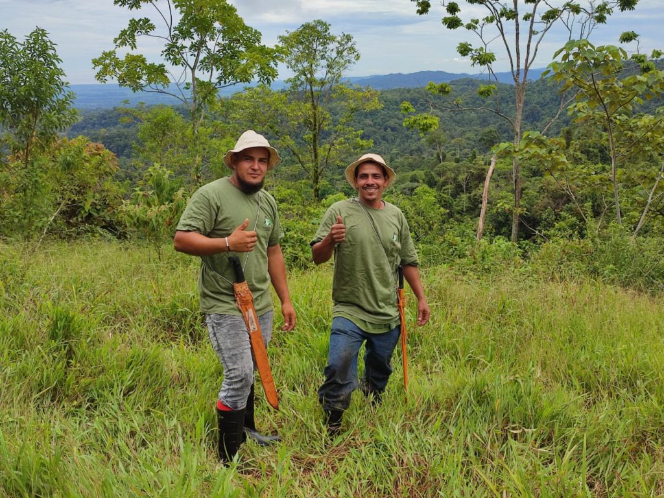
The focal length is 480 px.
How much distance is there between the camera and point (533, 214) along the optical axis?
26.1 m

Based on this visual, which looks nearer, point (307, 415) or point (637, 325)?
point (307, 415)

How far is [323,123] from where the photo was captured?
1988cm

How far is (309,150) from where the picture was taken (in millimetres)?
20469

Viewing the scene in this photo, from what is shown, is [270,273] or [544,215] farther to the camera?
[544,215]

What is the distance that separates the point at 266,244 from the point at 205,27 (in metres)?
9.31

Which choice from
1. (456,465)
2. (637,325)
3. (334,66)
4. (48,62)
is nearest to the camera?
(456,465)

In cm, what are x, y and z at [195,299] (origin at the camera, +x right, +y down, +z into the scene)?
(-124, 45, 435)

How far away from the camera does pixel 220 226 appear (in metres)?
2.47

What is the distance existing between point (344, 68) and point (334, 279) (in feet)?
59.0

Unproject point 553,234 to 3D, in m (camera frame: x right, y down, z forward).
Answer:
(3.27, -0.22, 7.10)

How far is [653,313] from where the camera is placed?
4.37 metres

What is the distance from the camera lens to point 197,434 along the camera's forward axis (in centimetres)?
232

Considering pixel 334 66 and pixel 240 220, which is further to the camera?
pixel 334 66

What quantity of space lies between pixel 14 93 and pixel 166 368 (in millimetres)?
5518

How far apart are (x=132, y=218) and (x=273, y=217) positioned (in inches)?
126

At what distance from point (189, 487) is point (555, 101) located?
62087 millimetres

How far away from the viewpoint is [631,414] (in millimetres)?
2723

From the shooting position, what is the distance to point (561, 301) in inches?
178

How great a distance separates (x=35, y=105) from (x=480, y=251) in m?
6.52

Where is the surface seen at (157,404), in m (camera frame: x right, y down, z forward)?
(-1.04, 0.93, 2.87)

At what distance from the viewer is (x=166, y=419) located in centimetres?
264

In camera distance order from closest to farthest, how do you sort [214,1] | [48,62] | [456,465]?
[456,465]
[48,62]
[214,1]
